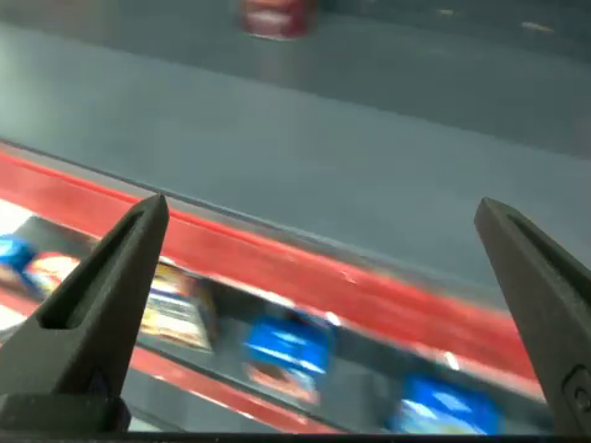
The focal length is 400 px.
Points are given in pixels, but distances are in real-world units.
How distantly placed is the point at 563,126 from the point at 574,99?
4.9 cm

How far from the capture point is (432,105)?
0.361 m

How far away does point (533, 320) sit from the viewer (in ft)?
0.312

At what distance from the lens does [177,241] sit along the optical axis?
11.06 inches

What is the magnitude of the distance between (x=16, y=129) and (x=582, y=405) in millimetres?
374

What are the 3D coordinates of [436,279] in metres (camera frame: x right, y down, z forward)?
(0.087, 0.036, 0.250)

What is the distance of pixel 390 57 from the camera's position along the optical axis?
404 millimetres

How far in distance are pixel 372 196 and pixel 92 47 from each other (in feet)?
1.002

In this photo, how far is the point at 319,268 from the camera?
0.260 meters

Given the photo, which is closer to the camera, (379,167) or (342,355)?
(379,167)

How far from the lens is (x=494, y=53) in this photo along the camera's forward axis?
0.411m

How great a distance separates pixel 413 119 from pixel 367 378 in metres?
0.374

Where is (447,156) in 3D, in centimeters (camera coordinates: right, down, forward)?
(12.1, -5.1, 32.0)

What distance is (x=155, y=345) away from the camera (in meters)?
0.591

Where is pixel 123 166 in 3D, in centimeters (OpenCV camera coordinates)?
(-12.3, -3.9, 29.1)

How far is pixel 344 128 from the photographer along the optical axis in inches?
13.16

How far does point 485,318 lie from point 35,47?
0.451 m

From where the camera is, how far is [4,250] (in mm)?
610

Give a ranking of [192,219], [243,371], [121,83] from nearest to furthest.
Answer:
[192,219] < [121,83] < [243,371]

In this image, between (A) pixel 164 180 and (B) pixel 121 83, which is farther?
(B) pixel 121 83

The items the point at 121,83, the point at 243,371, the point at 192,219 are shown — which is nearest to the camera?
the point at 192,219

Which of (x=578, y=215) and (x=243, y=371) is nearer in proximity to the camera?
(x=578, y=215)

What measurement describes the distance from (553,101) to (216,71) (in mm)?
315
